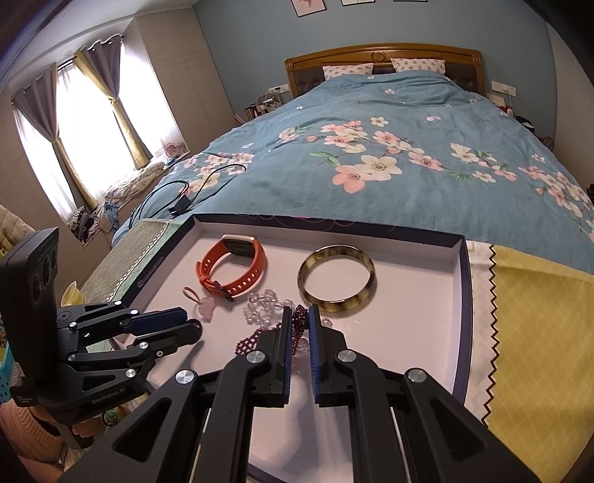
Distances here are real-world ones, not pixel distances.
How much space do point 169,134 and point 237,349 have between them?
266.6cm

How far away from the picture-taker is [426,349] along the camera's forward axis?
0.123 metres

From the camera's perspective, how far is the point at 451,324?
127 millimetres

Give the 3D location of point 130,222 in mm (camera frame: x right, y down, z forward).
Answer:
(-716, -148, 776)

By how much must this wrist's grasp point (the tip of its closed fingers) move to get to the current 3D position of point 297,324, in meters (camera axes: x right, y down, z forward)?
(-0.002, 0.004, 0.003)

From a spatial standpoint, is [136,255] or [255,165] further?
[255,165]

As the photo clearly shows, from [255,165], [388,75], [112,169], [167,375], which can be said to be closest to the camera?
[167,375]

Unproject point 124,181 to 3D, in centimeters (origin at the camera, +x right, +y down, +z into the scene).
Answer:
(-171.1, -74.2, 166.8)

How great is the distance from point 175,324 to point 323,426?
146 mm

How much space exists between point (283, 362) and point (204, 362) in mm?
115

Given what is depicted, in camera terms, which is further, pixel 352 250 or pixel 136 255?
pixel 136 255

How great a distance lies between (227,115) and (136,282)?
2.846 m

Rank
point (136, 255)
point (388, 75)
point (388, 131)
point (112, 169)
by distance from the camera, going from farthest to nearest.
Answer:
point (112, 169) > point (388, 75) > point (388, 131) > point (136, 255)

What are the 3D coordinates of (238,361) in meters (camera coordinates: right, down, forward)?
(-0.022, 0.038, 0.075)

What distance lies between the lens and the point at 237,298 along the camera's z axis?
0.634 ft

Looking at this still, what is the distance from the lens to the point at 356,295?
0.155 meters

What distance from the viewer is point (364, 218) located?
1.130ft

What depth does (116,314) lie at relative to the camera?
0.145 m

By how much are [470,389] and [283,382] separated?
0.122m

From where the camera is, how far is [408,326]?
0.138 meters

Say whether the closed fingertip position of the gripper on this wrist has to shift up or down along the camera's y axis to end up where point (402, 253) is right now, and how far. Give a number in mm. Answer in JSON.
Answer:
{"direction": "up", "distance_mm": 40}

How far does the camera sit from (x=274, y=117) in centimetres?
105.5

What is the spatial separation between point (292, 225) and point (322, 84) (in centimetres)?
184.0

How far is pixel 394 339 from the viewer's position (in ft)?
0.444

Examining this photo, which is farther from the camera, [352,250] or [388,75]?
[388,75]

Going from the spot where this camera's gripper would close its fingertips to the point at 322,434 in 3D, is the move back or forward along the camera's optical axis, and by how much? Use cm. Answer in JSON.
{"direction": "back", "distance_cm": 2.4}

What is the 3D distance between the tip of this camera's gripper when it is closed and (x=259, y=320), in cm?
5.5
